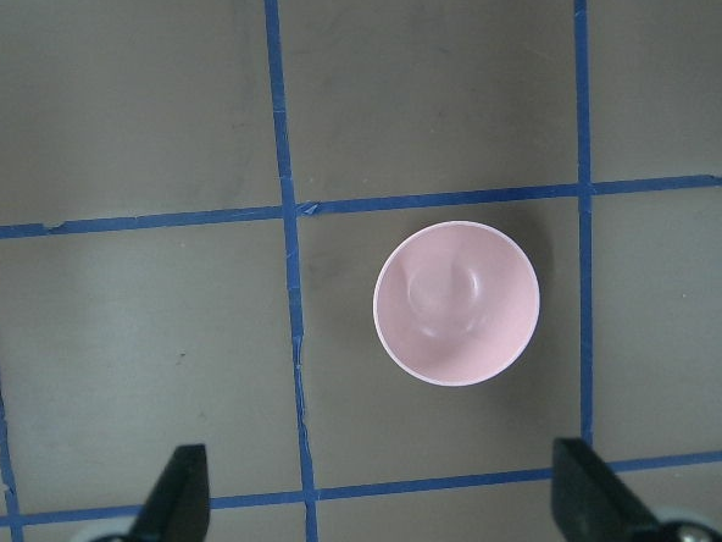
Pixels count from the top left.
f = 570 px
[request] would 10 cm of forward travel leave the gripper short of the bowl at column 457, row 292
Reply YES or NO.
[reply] YES
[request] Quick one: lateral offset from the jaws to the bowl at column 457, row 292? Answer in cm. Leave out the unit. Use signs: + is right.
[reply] 8.3
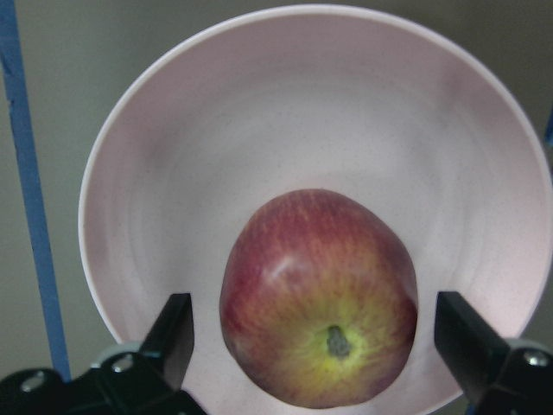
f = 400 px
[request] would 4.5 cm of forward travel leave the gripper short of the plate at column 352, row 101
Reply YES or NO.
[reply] NO
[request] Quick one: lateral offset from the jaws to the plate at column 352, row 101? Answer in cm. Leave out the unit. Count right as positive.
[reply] 1.6
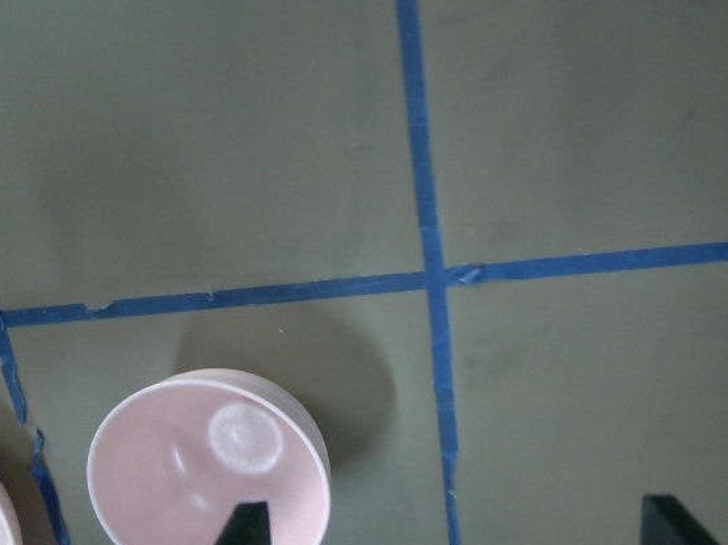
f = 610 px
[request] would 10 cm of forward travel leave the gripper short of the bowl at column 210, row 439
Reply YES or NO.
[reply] YES
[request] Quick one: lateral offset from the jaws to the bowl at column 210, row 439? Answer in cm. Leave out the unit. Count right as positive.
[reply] -12.4
